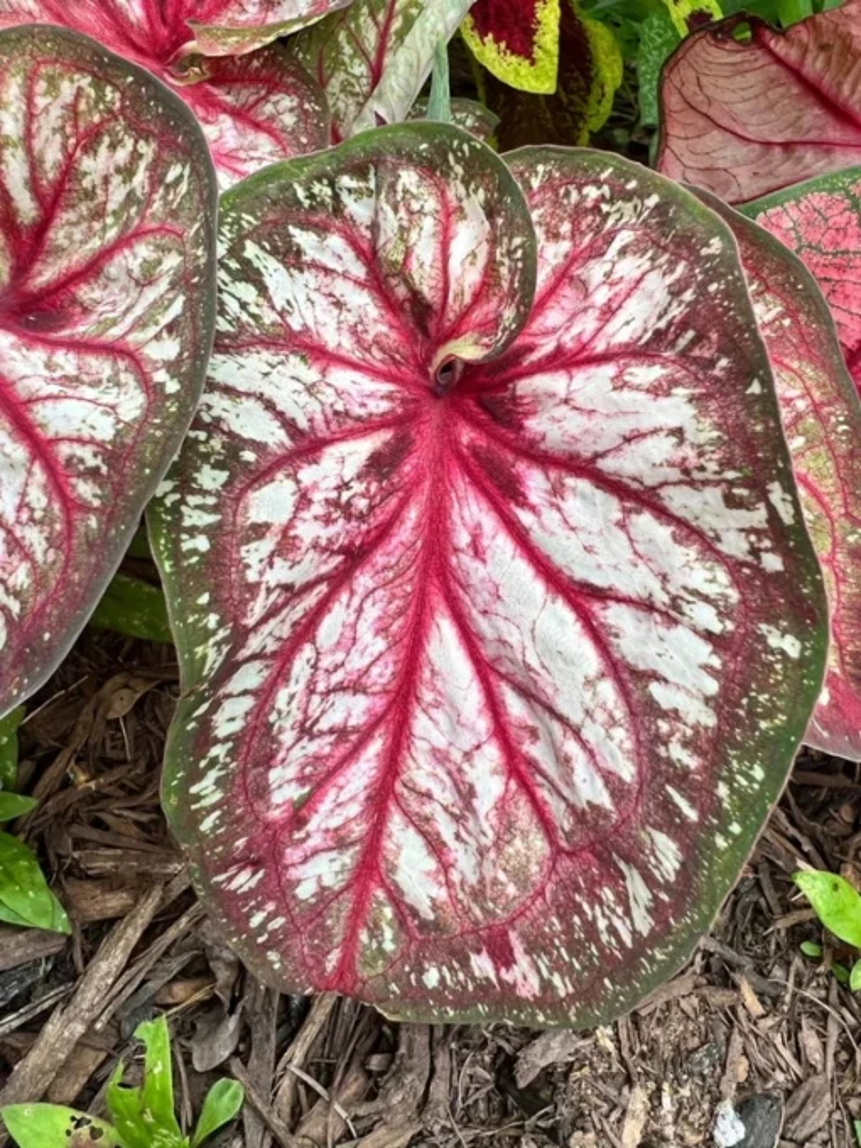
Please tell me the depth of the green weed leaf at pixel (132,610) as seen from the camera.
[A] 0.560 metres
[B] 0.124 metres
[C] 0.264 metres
A
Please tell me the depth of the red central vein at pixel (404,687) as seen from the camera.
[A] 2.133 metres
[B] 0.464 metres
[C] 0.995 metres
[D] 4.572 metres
B
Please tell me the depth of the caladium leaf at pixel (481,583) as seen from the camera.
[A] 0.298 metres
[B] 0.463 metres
B
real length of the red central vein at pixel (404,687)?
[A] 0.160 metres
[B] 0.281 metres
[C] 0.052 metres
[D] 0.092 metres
A
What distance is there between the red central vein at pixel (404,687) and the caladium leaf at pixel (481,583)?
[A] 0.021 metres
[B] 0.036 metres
B
